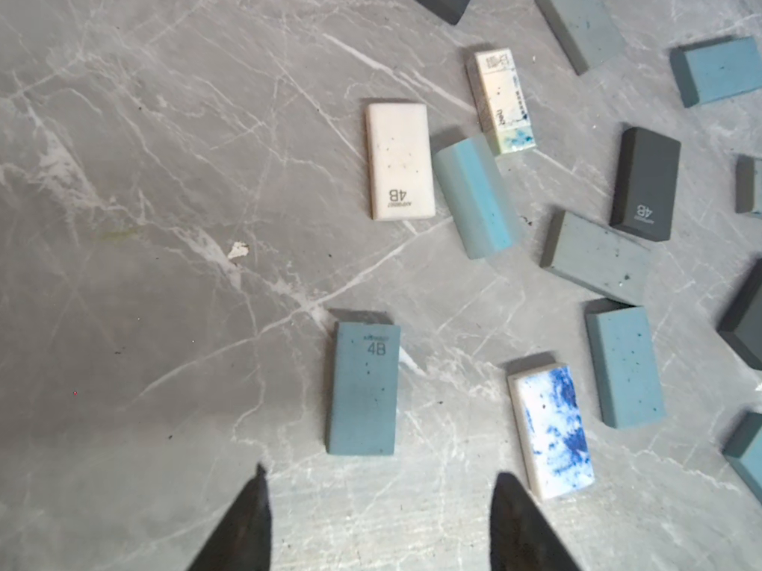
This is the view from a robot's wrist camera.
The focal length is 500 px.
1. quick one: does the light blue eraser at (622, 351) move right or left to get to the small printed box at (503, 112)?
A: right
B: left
B
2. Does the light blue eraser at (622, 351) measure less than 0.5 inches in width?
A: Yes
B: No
B
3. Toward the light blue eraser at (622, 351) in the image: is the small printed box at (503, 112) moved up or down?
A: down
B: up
A
